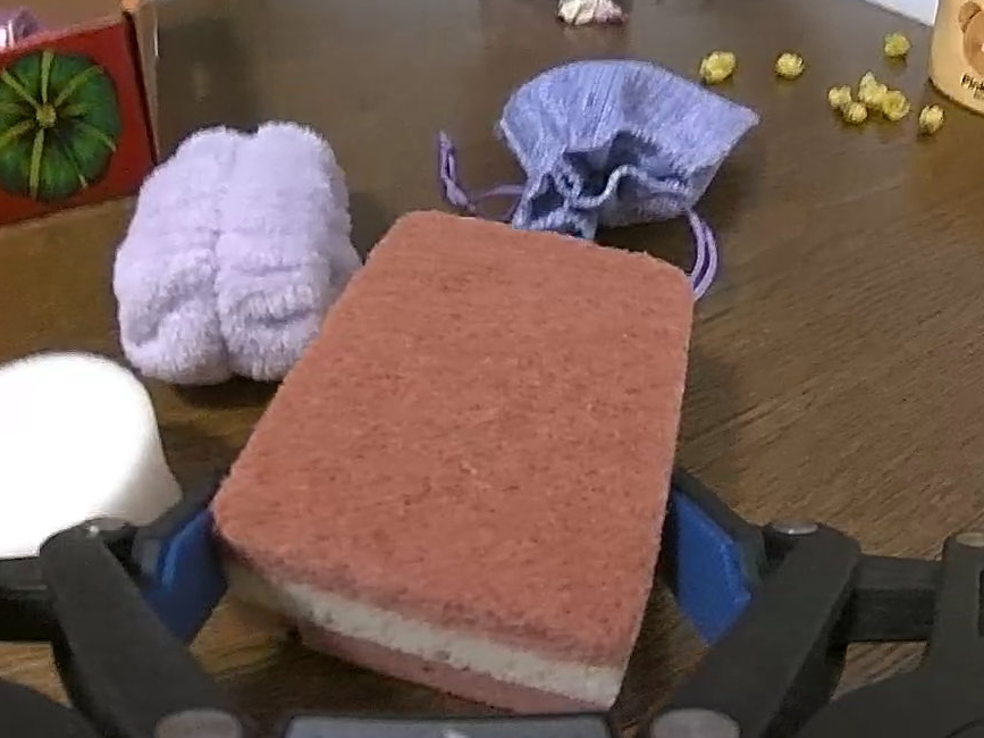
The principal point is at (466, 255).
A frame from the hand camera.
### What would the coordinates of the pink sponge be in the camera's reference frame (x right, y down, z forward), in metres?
(0.000, 0.029, 0.118)

